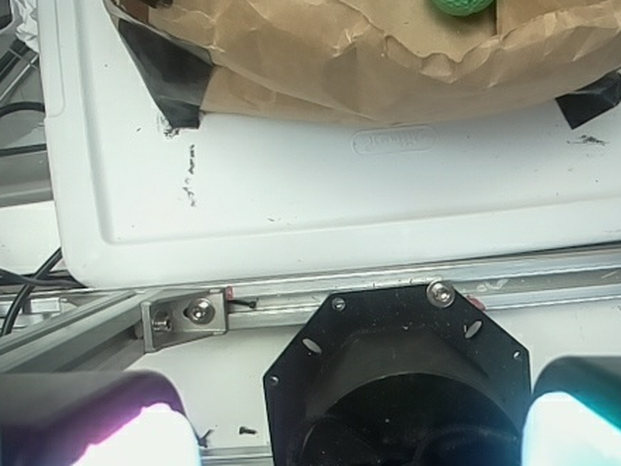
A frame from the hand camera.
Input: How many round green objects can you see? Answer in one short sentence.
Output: I can see one round green object.
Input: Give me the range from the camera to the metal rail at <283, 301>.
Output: Approx. 30.7 cm.
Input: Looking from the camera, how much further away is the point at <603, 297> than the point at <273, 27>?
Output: Approx. 12.3 cm.
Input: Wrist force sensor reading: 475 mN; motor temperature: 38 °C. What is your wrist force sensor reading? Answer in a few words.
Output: 475 mN
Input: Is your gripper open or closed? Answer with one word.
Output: Open
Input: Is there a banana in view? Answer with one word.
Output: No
